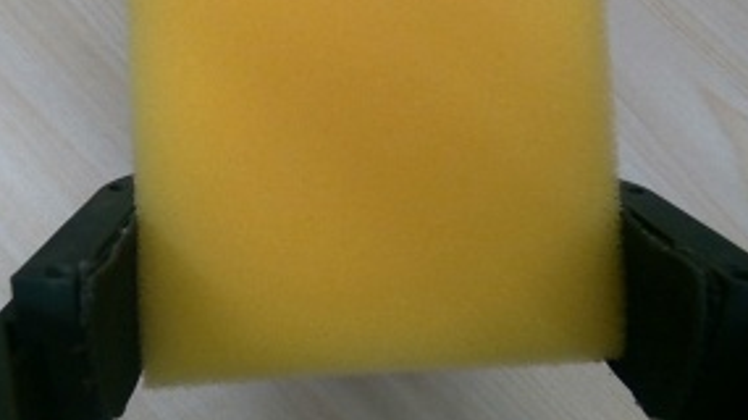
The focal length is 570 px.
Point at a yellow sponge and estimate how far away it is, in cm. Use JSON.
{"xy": [376, 198], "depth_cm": 7.9}
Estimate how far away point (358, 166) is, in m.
0.079
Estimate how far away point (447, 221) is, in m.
0.079
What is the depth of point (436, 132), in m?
0.079
